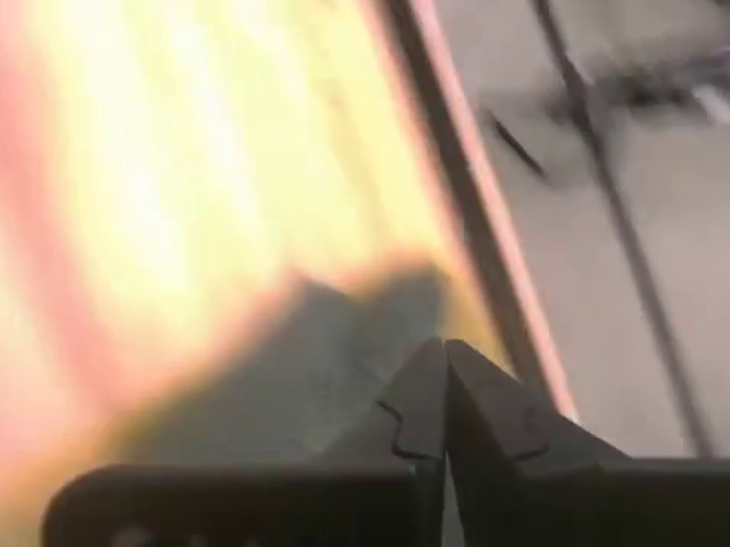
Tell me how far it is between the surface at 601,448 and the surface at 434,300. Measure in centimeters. approximately 30.0 cm
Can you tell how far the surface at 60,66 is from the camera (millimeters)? approximately 311 mm
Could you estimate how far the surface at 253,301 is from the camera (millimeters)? approximately 323 mm
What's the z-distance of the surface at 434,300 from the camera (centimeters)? approximately 36.0 cm
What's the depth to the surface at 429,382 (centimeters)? approximately 8.0 cm
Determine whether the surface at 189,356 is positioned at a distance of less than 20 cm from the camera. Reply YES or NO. NO
